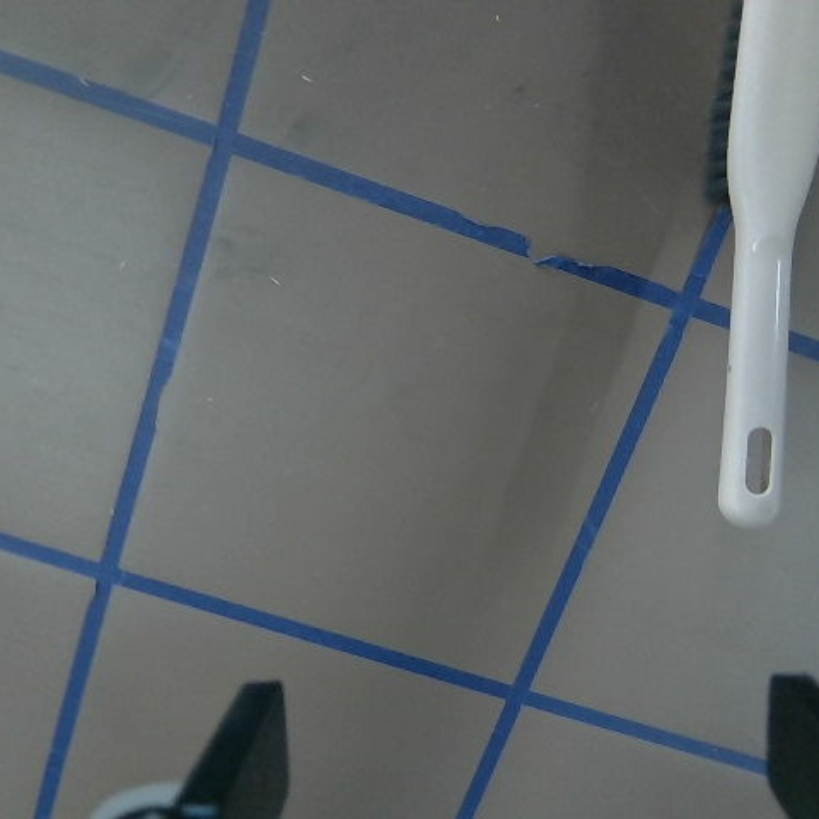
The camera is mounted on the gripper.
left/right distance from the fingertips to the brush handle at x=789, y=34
Right: 11.5 cm.
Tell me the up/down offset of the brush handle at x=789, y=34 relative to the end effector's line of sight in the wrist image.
Up: 19.0 cm.
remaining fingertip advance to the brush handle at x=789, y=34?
17.3 cm.
